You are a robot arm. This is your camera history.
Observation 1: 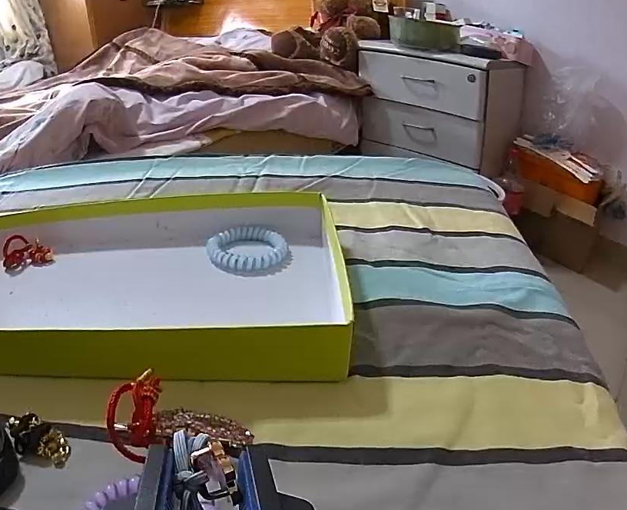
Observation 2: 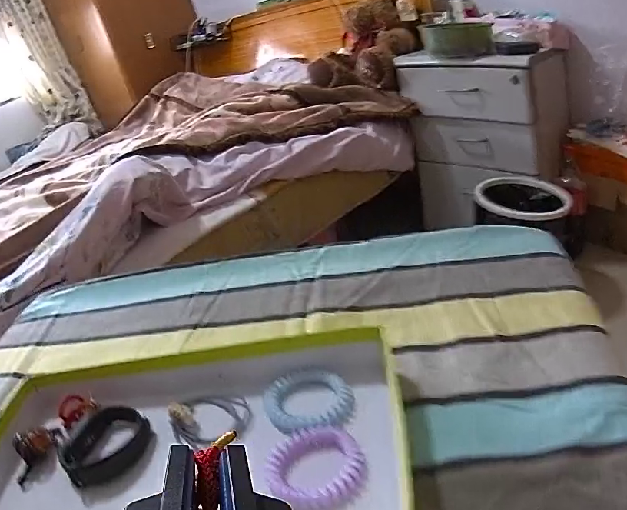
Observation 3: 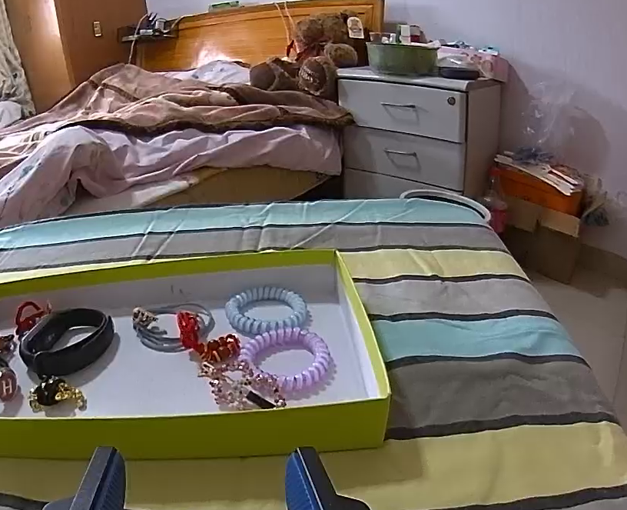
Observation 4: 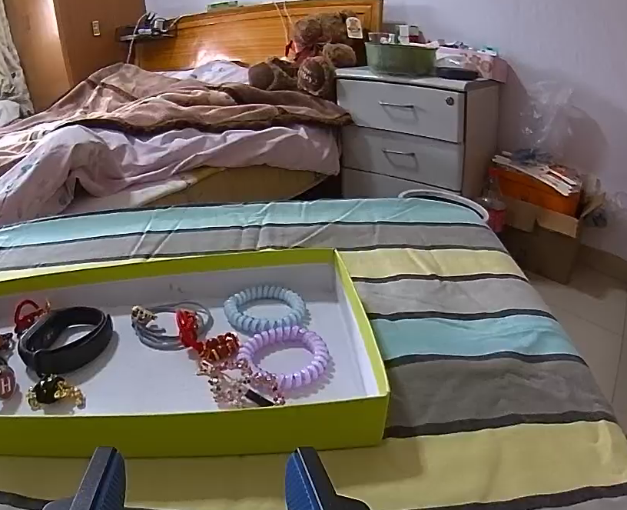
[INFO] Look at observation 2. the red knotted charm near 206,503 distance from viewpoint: 4.1 in.
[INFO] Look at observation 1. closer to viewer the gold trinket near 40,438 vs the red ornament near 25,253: The gold trinket.
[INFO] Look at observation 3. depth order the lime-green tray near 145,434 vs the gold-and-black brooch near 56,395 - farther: The gold-and-black brooch.
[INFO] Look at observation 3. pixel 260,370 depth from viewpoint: 10.0 in.
